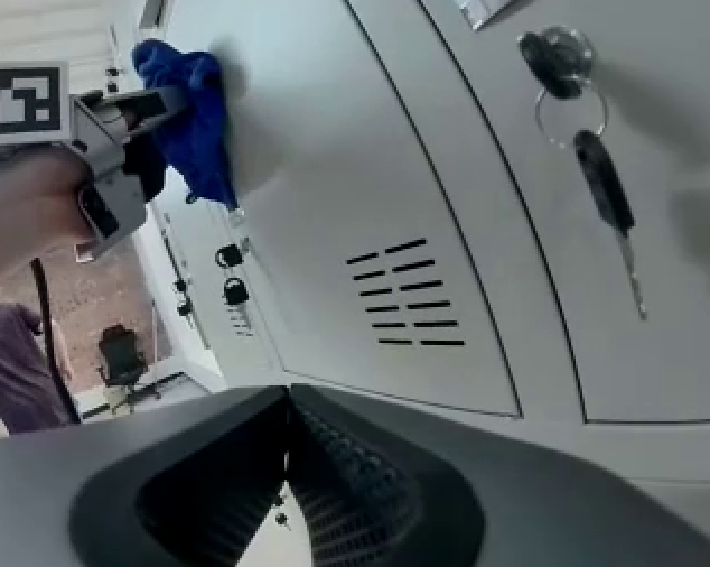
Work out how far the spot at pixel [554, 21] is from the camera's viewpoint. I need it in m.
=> Estimated at 0.086 m.
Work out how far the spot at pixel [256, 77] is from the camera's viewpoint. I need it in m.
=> Estimated at 0.202 m.
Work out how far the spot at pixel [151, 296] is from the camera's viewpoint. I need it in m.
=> Estimated at 4.171 m.
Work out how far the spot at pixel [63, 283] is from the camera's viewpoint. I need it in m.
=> Estimated at 3.423 m.
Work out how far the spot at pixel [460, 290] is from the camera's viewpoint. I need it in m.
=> Estimated at 0.162 m.
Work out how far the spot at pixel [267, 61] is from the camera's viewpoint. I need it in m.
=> Estimated at 0.187 m.
